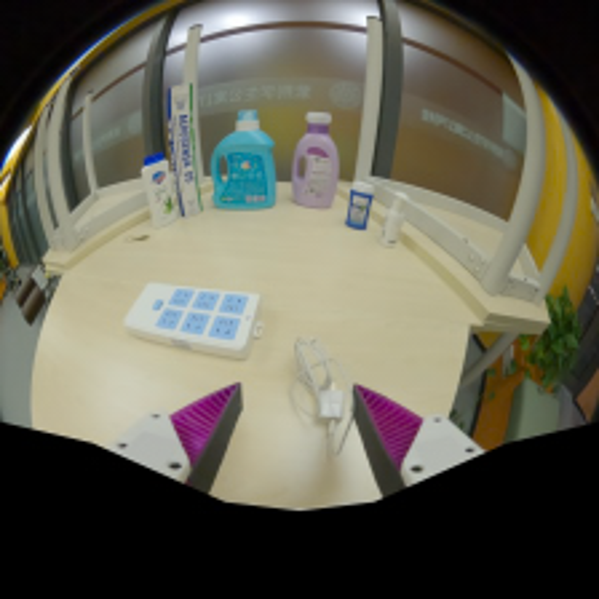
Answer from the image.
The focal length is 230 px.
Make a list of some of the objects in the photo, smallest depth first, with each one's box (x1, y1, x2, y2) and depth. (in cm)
1. white charging cable: [291, 337, 353, 455]; 28.4 cm
2. white power strip: [123, 283, 262, 358]; 28.6 cm
3. small white bottle: [142, 152, 179, 227]; 43.9 cm
4. small white bottle: [380, 198, 404, 249]; 44.8 cm
5. white toothpaste box: [168, 86, 203, 217]; 45.0 cm
6. blue detergent bottle: [211, 110, 275, 209]; 48.0 cm
7. purple detergent bottle: [291, 112, 340, 209]; 56.8 cm

